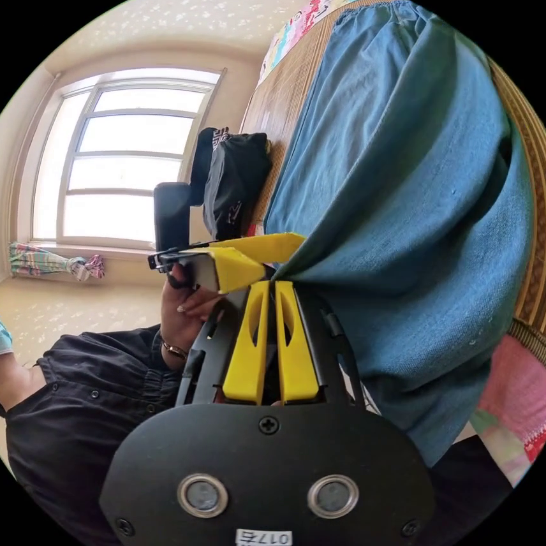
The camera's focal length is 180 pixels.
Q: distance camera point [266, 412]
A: 4.4 cm.
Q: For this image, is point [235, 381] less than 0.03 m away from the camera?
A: Nope.
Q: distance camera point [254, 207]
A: 55.1 cm.
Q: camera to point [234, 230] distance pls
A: 58.8 cm.
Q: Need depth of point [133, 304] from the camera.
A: 133.6 cm.
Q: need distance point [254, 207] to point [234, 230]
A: 10.3 cm.
